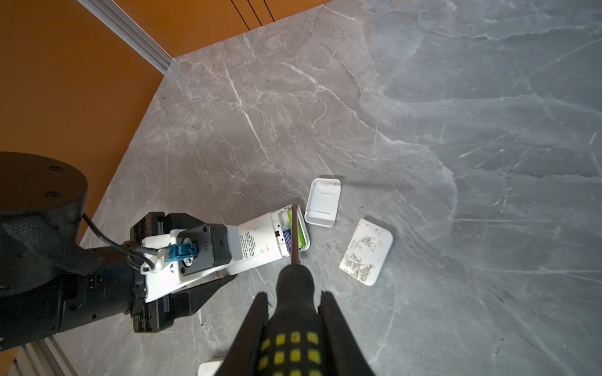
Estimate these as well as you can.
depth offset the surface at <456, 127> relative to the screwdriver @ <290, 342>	16 cm.
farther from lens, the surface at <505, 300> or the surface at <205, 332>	The surface at <205, 332>.
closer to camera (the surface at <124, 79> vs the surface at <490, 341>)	The surface at <490, 341>.
